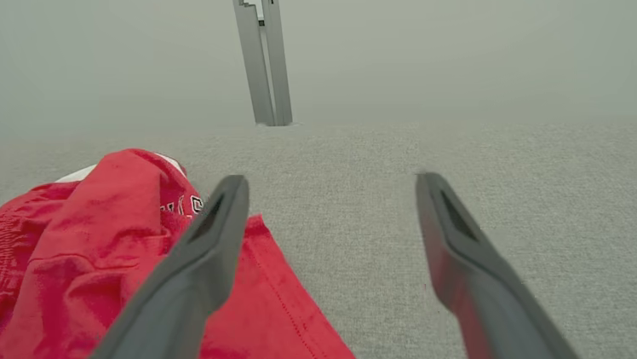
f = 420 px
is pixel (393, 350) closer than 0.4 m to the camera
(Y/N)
Y.

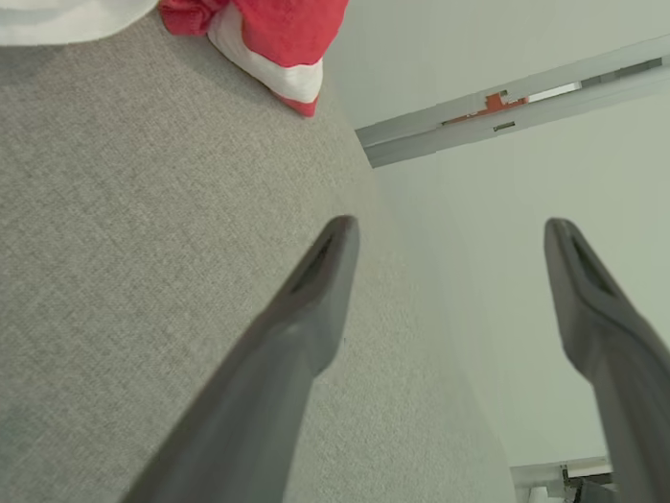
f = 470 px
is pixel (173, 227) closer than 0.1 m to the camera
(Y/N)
N.

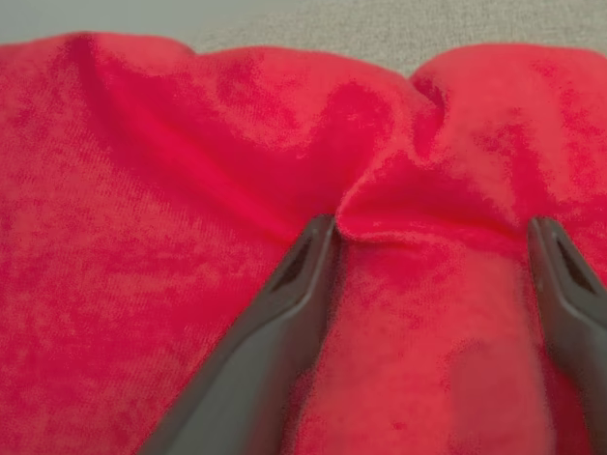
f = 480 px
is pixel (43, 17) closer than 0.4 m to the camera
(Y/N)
N.

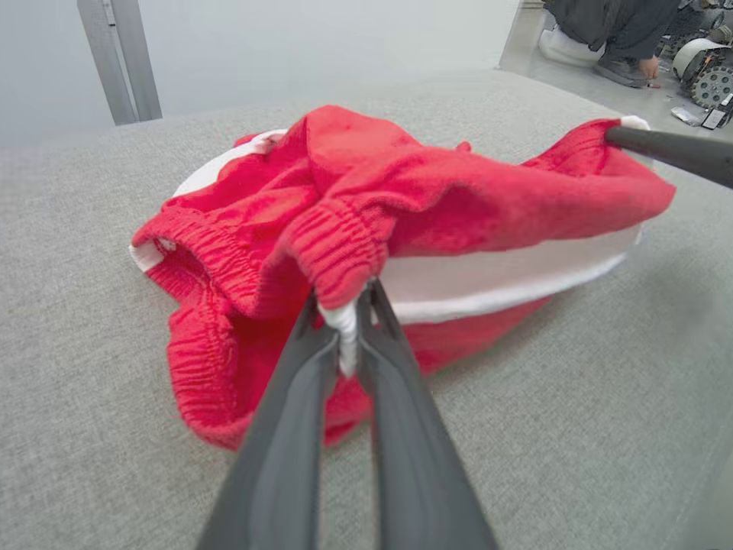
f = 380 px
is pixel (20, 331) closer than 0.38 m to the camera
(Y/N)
Y.

